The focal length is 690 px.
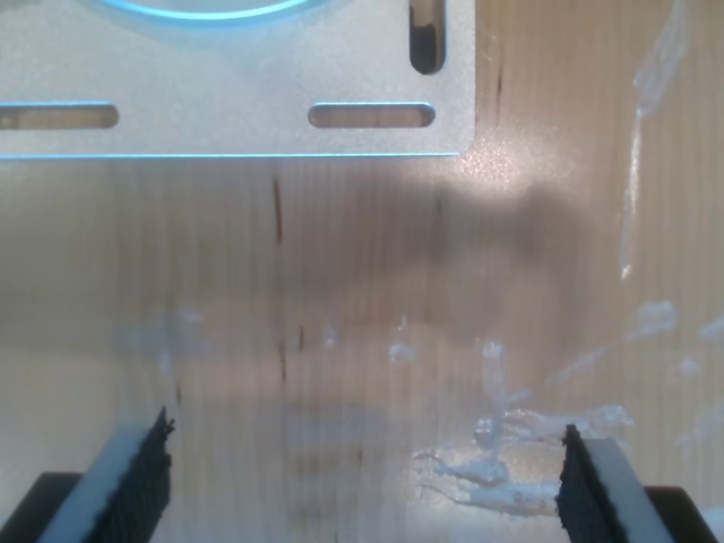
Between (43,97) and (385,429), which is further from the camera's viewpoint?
(385,429)

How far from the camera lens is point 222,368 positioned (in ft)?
0.593

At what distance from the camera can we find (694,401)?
0.193 metres

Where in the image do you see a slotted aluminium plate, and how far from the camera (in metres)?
(225, 78), 0.169 metres

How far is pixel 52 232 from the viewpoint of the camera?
0.571ft

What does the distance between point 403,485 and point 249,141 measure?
100 mm

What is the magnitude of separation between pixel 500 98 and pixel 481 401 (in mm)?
81

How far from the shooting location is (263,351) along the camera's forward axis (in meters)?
0.181

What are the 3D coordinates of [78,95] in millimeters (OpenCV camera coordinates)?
(-70, -42, 167)

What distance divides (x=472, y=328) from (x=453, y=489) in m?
0.045

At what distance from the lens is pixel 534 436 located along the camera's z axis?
190mm

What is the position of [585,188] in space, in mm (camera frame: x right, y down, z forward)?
(57, -21, 184)

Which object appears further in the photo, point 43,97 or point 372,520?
point 372,520

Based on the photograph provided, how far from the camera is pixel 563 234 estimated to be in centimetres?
18.5

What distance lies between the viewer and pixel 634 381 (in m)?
0.191

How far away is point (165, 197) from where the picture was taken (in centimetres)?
17.5

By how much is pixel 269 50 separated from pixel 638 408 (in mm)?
137
